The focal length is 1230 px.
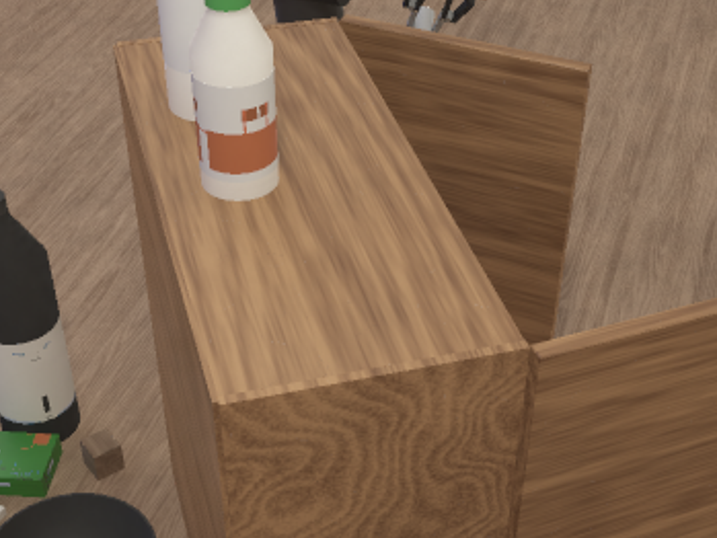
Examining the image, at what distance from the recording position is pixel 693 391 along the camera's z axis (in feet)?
2.66

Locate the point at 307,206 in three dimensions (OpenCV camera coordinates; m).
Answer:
(-0.036, -0.043, 0.863)

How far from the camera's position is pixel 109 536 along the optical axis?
125.5cm

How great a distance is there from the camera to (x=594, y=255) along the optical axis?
168.9cm

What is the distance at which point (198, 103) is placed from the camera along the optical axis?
2.741 ft

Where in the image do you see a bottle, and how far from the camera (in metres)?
(19, 323), 1.282 metres

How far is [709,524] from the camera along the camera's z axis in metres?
0.92

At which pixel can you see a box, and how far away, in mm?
[15,465], 1330 mm

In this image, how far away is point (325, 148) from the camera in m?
0.92

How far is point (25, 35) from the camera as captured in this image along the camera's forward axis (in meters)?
2.20

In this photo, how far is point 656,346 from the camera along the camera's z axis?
768 millimetres
